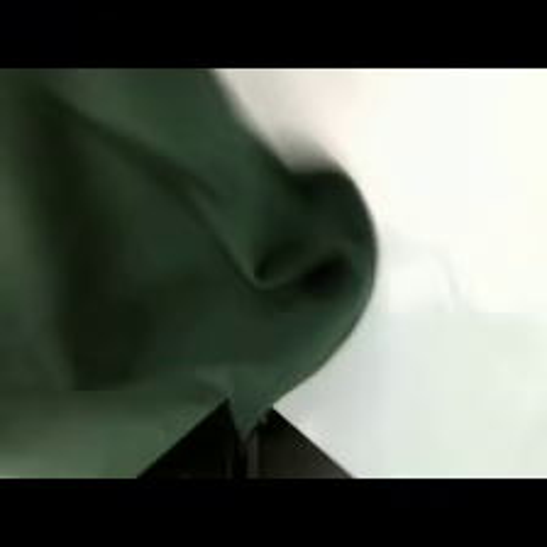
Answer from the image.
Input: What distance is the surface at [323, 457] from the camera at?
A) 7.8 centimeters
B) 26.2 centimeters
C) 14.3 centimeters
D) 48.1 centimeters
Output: C
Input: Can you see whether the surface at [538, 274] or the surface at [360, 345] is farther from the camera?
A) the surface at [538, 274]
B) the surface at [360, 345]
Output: B
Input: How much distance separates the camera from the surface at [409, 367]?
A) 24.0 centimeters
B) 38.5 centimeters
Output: A
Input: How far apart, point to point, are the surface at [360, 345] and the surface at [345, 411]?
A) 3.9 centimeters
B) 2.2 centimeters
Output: A
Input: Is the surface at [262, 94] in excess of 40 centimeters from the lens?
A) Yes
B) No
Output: B
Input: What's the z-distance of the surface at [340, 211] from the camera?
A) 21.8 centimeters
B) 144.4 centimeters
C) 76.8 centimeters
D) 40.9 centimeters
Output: A
